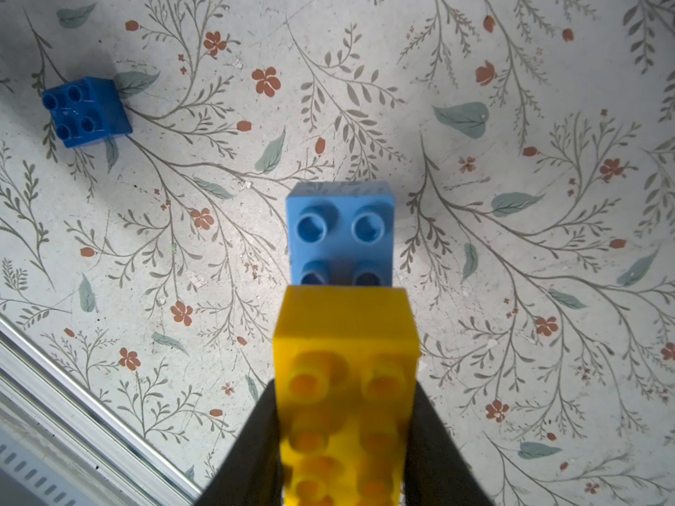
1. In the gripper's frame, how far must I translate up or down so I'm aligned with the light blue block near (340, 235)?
Move the gripper 43 mm up.
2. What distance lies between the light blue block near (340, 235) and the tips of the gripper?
45 mm, roughly.
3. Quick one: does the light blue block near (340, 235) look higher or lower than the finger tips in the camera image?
The light blue block near (340, 235) is higher in the camera image.
